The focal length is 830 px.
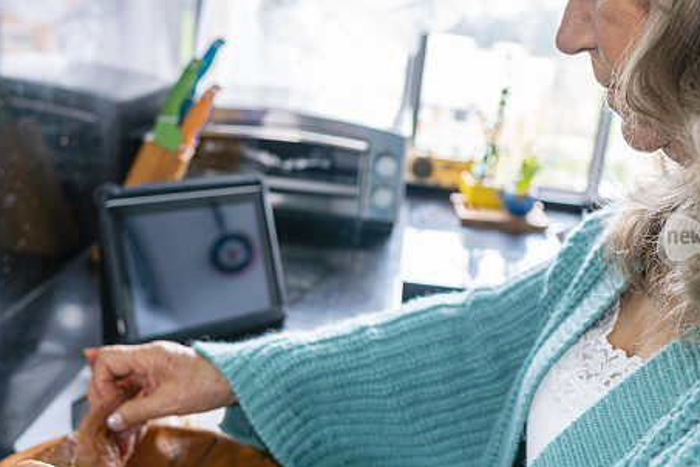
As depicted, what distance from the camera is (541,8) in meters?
1.98

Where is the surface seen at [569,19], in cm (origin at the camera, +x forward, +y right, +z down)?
(66, 18, -17)

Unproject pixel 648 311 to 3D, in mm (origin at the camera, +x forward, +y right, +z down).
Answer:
(708, 260, 68)

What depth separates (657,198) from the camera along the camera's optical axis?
2.30ft

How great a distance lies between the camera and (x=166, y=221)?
1.17 m

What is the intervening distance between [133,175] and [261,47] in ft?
2.15

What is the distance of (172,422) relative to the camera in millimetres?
884

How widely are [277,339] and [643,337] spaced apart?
14.5 inches

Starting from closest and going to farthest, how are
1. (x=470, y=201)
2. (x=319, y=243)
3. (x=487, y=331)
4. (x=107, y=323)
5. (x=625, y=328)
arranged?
(x=625, y=328)
(x=487, y=331)
(x=107, y=323)
(x=319, y=243)
(x=470, y=201)

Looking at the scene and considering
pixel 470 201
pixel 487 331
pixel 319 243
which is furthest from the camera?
pixel 470 201

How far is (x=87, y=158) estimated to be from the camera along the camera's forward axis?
139 cm

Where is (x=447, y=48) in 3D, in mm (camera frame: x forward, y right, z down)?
(2073, 246, -465)

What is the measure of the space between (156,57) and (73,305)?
61 centimetres

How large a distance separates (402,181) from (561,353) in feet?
3.32

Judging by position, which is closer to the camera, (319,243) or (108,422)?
(108,422)

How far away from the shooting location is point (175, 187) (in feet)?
3.92

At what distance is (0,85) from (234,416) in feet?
1.85

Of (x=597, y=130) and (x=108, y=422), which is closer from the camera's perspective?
(x=108, y=422)

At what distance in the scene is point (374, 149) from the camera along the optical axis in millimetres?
1719

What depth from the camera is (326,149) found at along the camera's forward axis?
1700 millimetres

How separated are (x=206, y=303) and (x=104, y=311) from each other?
0.44 feet

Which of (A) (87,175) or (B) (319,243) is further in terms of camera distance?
(B) (319,243)

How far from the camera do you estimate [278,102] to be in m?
1.97
